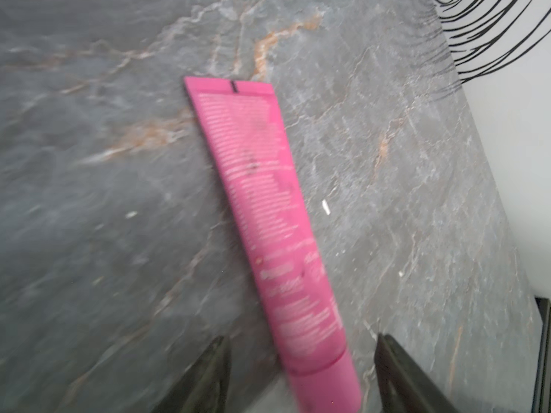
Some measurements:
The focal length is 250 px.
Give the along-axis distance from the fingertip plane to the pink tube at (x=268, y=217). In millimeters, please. Approx. 32 mm.
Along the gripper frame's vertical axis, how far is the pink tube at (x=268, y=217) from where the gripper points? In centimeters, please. Shift 3.4 cm up.
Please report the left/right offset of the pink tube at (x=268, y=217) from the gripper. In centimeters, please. Should be 1.5 cm left.
